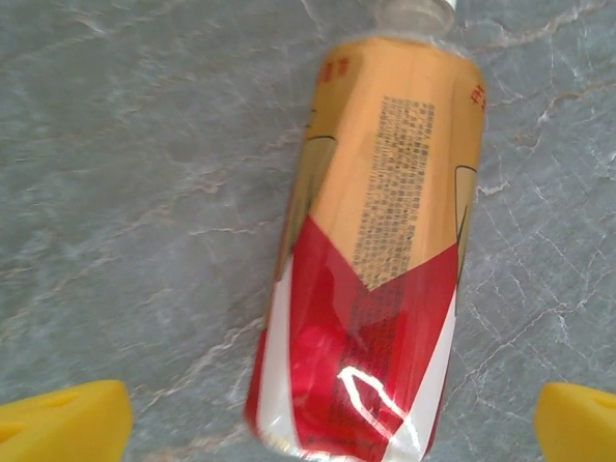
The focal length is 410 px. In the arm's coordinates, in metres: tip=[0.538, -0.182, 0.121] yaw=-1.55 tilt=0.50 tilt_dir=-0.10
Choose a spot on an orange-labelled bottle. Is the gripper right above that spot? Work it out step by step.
Orange-labelled bottle: at (356, 344)
Where the gripper would land: (326, 367)
Gap right in the image ≈ 0.009 m
Gap up in the image ≈ 0.007 m
Image right, in the arm's axes = (cos(yaw), sin(yaw)) = (cos(-1.55), sin(-1.55)) = (0.021, -1.000)
Image up, in the arm's axes = (-sin(yaw), cos(yaw)) = (1.000, 0.021)
Move = gap right · image right + gap up · image up = 0.009 · (0.021, -1.000) + 0.007 · (1.000, 0.021) = (0.007, -0.009) m
New position = tip + move = (0.538, -0.182) + (0.007, -0.009) = (0.545, -0.191) m
Distance to move = √(0.007² + (-0.009)²) = 0.011 m
Lined up (within 0.02 m)? 0.011 < 0.02, so yes
